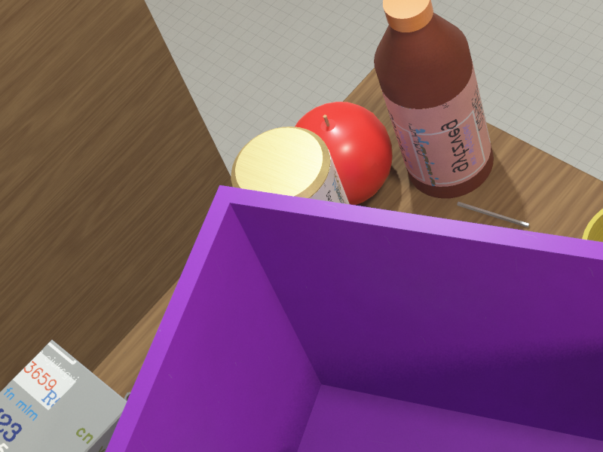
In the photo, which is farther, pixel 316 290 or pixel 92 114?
pixel 92 114

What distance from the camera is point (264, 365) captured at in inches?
33.65

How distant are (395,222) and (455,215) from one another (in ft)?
0.878

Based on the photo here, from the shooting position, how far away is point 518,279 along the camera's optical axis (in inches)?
29.26

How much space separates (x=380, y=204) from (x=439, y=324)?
0.722ft

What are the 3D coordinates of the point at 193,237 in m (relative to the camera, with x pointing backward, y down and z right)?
(-1.603, 0.013, -0.122)

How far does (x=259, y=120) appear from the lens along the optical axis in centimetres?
218.7

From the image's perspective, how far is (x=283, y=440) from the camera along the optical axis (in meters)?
0.901

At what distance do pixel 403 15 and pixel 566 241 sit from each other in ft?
0.762

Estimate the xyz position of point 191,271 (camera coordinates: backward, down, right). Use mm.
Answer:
(-757, 24, -58)

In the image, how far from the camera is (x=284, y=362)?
88.4cm

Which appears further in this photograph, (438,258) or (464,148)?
(464,148)

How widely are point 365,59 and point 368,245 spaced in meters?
1.464

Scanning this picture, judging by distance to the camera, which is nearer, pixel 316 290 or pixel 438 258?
pixel 438 258

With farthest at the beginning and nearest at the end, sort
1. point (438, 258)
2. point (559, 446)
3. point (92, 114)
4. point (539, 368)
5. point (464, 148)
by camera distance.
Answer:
point (92, 114) → point (464, 148) → point (559, 446) → point (539, 368) → point (438, 258)

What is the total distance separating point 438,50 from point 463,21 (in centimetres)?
131.8

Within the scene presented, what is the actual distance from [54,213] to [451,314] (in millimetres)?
695

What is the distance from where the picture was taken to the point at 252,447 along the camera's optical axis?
2.808ft

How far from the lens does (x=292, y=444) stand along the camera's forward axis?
91.7cm

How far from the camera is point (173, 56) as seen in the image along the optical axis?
2.308 metres

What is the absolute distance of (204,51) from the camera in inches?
90.41

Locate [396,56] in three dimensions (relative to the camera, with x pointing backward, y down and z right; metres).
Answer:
(-0.909, -0.109, 0.061)

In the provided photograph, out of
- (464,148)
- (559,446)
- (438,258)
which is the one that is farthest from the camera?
(464,148)
